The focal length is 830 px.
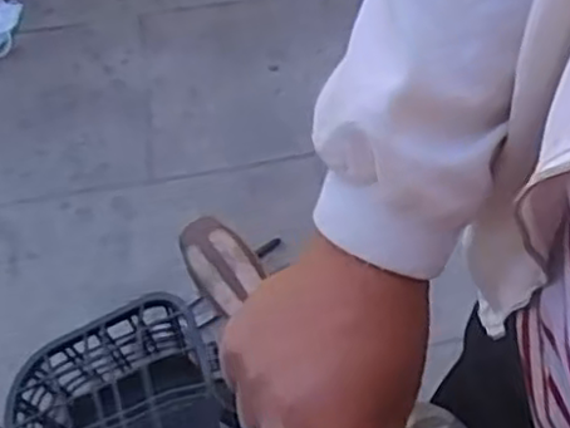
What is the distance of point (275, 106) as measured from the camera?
160.7cm

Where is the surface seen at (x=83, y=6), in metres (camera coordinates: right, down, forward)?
(-0.420, -0.437, 1.791)

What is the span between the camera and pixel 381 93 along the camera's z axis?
31.9 cm

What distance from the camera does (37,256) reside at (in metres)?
1.52

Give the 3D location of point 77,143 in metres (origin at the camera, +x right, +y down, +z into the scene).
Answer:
(-0.392, -0.136, 1.637)

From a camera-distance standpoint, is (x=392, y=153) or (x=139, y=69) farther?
(x=139, y=69)

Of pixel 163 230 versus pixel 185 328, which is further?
pixel 163 230

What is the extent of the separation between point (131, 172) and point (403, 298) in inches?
50.93

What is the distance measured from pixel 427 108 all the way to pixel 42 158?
1.42 meters

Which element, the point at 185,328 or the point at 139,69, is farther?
the point at 139,69

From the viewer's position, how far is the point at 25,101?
1697 millimetres

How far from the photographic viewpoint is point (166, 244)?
4.888 feet

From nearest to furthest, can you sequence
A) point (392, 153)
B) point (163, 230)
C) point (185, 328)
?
point (392, 153), point (185, 328), point (163, 230)

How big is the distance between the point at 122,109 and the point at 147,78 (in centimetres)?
8.2

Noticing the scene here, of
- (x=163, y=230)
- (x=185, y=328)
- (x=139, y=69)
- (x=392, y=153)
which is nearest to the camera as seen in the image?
(x=392, y=153)

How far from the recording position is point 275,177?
154.5 centimetres

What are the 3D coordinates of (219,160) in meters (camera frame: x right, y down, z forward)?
(-0.121, -0.102, 1.580)

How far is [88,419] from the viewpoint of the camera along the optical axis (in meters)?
1.23

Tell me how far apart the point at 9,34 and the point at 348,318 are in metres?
1.58

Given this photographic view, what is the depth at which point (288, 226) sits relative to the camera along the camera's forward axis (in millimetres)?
1500

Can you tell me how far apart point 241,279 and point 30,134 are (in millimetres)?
1348

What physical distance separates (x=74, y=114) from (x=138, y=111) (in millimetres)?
126

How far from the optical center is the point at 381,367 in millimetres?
340
